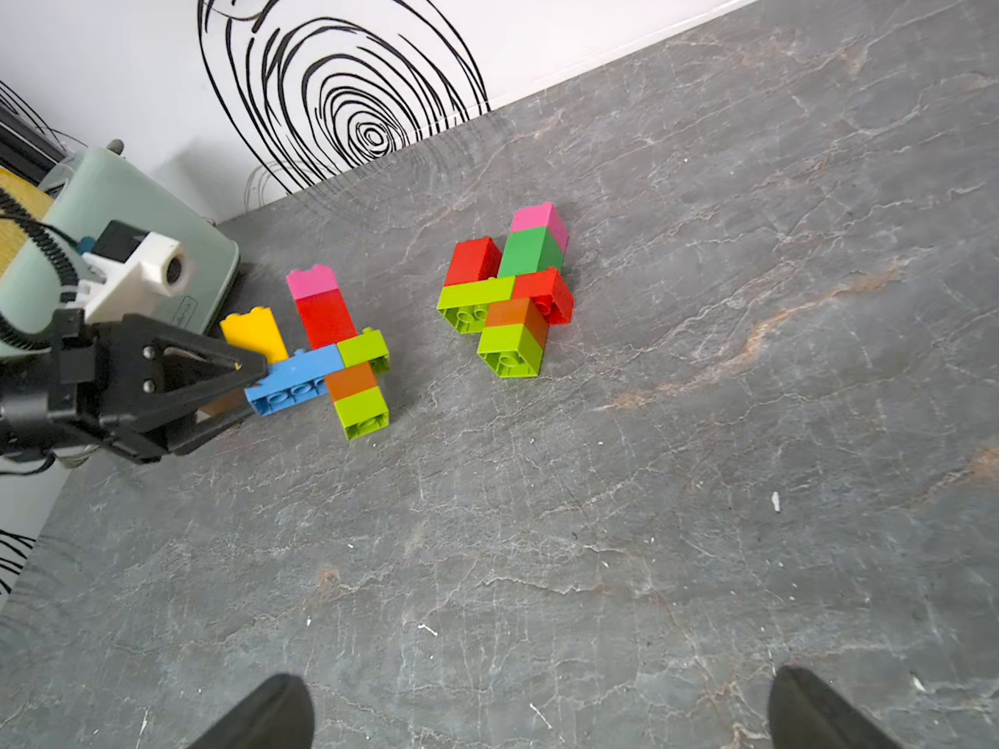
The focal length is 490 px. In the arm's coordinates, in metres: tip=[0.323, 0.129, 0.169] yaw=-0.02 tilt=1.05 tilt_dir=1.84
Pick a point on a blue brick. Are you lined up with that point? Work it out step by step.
Blue brick: at (294, 381)
Spot straight below the gripper: (702, 709)
Gap right in the picture ≈ -0.229 m
Gap up in the picture ≈ 0.179 m
Picture right, in the arm's axes = (cos(yaw), sin(yaw)) = (cos(-0.02), sin(-0.02)) = (1.000, -0.020)
Picture up, in the arm's axes = (-sin(yaw), cos(yaw)) = (0.020, 1.000)
Move = gap right * picture right + gap up * picture up = -0.229 * (1.000, -0.020) + 0.179 * (0.020, 1.000) = (-0.225, 0.184) m
Target = tip + move = (0.323, 0.129) + (-0.225, 0.184) = (0.098, 0.313) m
Length of the move = sqrt((-0.225)^2 + 0.184^2) = 0.291 m
Lined up (within 0.02 m)? 0.291 >= 0.02, so no
